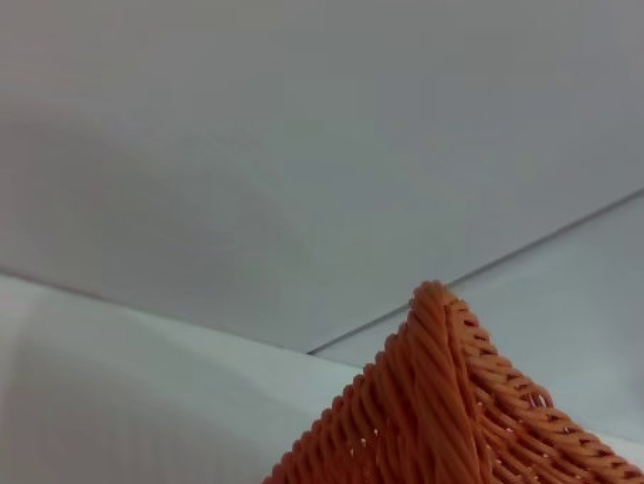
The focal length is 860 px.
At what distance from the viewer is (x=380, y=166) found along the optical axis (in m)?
0.340

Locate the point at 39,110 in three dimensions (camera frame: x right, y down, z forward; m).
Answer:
(-0.092, -0.043, 0.280)

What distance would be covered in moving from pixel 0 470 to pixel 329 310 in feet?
0.617

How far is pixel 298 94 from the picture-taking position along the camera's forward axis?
29.2cm

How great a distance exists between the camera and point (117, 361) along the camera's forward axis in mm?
398

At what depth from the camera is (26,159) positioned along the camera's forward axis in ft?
0.977

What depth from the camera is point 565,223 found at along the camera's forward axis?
41.7 cm

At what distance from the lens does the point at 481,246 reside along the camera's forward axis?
0.422 meters

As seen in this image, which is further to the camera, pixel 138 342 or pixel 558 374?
pixel 558 374

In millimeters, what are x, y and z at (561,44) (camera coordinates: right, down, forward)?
(80, -66, 300)

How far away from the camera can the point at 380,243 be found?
0.398 meters

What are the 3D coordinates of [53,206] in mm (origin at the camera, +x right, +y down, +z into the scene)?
(-101, -13, 322)

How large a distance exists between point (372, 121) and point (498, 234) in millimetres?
127

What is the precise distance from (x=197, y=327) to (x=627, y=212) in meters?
0.217

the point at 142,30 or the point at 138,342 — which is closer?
the point at 142,30

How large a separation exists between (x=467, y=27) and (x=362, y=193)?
0.303ft

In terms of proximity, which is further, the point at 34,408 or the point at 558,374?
the point at 558,374

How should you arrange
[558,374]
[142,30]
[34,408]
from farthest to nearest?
[558,374]
[34,408]
[142,30]

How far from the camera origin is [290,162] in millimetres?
324

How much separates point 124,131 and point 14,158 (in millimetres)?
40

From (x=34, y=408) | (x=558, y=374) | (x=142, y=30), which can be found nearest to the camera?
(x=142, y=30)

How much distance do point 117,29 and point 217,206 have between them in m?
0.099

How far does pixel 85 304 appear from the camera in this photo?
392 mm
